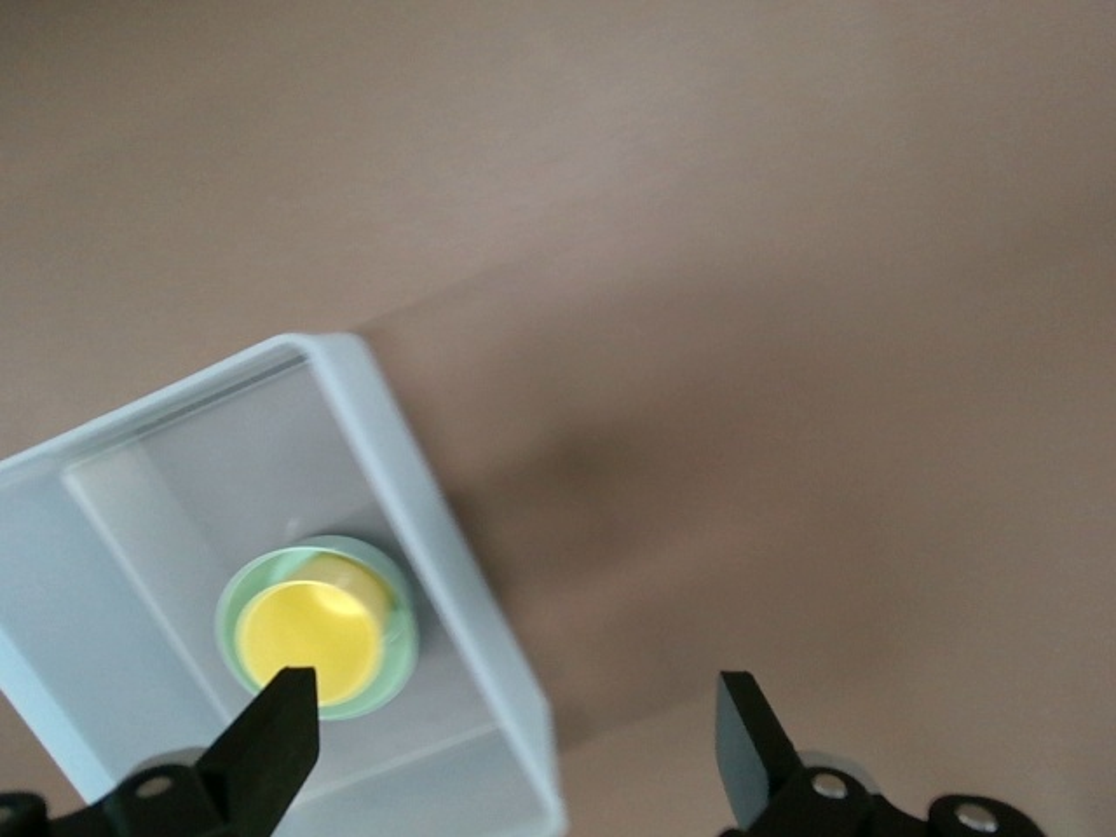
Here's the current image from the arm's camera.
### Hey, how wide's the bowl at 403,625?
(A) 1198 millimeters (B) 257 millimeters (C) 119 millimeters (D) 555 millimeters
C

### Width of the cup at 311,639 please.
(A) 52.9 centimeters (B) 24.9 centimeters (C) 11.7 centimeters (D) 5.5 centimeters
C

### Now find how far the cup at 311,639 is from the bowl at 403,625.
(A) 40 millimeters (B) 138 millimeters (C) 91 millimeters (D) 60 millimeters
D

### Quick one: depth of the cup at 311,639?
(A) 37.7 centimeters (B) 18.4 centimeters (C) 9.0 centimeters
A

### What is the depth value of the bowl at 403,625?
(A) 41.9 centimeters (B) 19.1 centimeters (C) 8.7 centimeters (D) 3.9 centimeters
A

